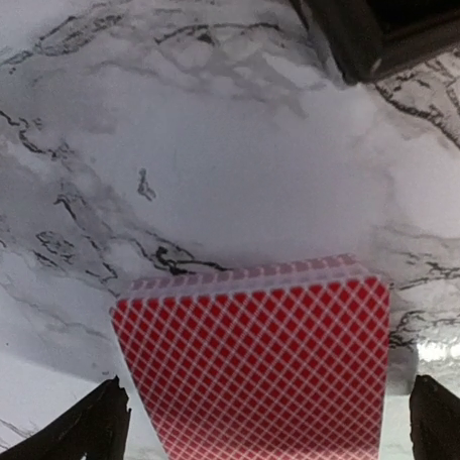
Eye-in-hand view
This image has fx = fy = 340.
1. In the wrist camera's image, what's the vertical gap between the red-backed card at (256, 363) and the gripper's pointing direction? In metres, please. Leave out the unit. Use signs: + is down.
-0.027
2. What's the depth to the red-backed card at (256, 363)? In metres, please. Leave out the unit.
0.074
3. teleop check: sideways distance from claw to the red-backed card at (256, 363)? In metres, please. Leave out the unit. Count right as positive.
-0.003
